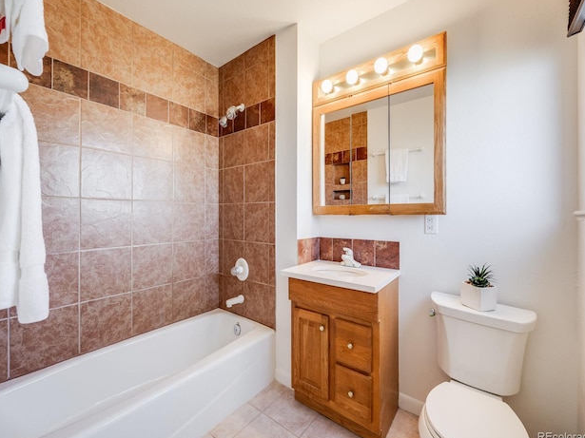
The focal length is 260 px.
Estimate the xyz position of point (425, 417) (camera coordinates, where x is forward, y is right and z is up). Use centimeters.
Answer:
(105, 54, -81)

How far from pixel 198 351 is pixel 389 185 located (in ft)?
6.33

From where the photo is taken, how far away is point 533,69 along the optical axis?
1213mm

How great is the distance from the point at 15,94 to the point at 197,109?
154 centimetres

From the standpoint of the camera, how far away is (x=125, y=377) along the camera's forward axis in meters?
1.68

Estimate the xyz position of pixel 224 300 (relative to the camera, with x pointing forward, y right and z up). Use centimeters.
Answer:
(230, -60, -73)

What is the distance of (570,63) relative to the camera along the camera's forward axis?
1137 millimetres

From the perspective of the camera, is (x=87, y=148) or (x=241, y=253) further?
(x=241, y=253)

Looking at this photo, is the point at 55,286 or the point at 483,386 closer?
the point at 483,386

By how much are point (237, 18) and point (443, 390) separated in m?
2.48

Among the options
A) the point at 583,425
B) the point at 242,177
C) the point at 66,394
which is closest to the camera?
the point at 583,425

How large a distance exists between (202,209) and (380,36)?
1.85m

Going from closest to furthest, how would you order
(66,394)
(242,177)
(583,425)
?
(583,425) → (66,394) → (242,177)

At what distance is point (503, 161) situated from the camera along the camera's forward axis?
129 centimetres

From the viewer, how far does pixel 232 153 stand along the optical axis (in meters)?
2.20

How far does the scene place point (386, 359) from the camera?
1.41m

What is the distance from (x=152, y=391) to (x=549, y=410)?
6.19 feet

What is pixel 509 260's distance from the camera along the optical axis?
128 cm

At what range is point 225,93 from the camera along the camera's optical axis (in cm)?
227

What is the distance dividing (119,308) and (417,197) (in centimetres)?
205

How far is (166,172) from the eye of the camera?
1.96 m

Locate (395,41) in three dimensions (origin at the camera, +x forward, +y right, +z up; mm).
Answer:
(1638, 666, 1155)

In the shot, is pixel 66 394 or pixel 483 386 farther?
pixel 66 394
